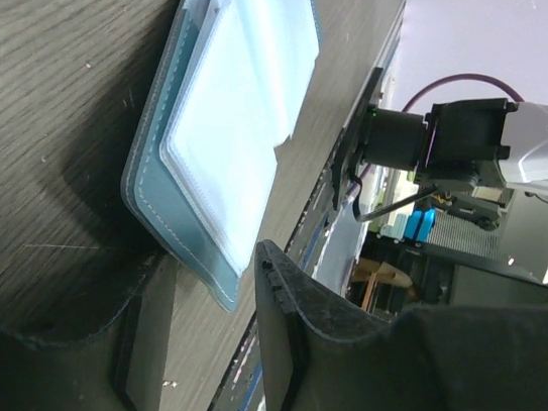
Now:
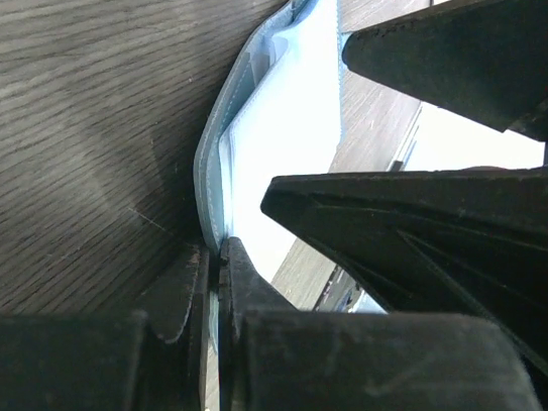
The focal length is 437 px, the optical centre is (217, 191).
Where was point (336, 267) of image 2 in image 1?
[311, 195]
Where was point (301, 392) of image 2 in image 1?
on the gripper
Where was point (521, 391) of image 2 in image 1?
on the gripper
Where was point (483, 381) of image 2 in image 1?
on the gripper
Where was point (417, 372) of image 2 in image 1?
on the gripper
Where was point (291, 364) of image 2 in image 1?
on the gripper
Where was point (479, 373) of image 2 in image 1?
on the gripper
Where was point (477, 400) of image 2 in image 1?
on the gripper
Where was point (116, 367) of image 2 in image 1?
on the gripper
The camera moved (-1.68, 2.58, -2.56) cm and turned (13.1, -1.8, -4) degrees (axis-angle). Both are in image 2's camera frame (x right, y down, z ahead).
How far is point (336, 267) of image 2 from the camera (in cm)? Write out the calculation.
Match in image 1: (311, 195)
Lens distortion: small
Corrected for the turn = (311, 195) rotated by (-13.1, 1.8, 4) degrees = (325, 305)
Disparity in y = 305 - 267 = 38 px
Pixels from centre = 305 - 191 = 114 px
Depth = (focal length · move down - pixels from centre · move ahead) / disparity = (437 · 2.58 - 114 · (-2.56)) / 38 = (1127.46 - (-291.84)) / 38 = 1419.3 / 38 = 37.4 cm
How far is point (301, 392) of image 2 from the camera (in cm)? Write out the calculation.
Match in image 1: it moves with the camera, so can't triangulate
Depth ≈ 3.1 cm
